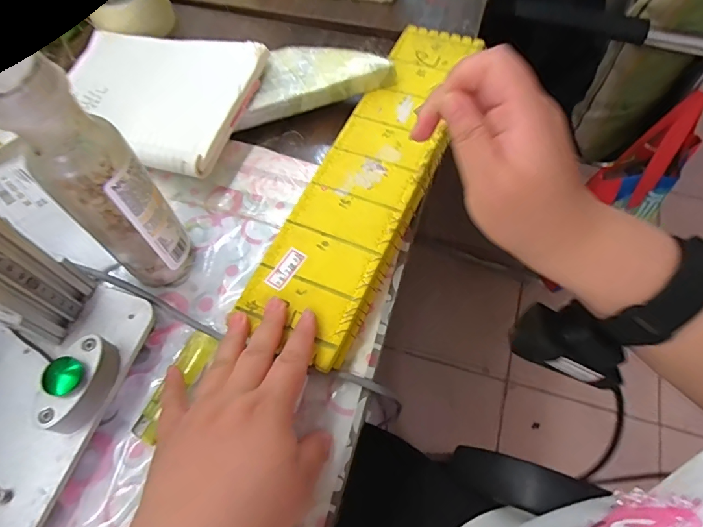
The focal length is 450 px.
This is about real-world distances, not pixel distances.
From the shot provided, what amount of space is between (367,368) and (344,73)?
25.7cm

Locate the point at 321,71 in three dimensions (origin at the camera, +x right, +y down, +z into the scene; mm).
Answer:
(-27, -173, 409)

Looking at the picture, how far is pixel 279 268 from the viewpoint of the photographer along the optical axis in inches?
13.11

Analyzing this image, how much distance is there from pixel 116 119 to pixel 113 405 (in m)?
0.251

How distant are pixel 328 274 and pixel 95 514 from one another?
0.694 ft

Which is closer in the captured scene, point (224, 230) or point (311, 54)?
point (224, 230)

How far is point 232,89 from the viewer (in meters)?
0.395

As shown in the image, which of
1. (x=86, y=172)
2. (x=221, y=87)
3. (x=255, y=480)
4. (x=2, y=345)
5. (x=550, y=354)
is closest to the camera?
(x=255, y=480)

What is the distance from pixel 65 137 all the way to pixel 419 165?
245mm

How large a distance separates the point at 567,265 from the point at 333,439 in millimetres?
180

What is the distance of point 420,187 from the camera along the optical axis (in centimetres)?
36.3

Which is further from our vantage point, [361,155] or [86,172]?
[361,155]

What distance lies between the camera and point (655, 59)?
1.981 ft

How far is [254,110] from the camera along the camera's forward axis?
40.1cm

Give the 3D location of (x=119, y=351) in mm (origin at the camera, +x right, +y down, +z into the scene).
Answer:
(-159, 60, 310)

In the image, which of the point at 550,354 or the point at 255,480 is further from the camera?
the point at 550,354

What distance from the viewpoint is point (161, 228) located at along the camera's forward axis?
0.311 meters

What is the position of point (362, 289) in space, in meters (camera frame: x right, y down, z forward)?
(0.008, 0.019, 0.323)

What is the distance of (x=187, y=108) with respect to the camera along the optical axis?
0.394 m

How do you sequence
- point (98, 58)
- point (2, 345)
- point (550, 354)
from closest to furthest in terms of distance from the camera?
point (550, 354) → point (2, 345) → point (98, 58)

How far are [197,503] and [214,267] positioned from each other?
199 millimetres

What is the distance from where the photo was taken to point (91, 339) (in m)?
0.288

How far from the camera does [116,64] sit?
44.6 cm
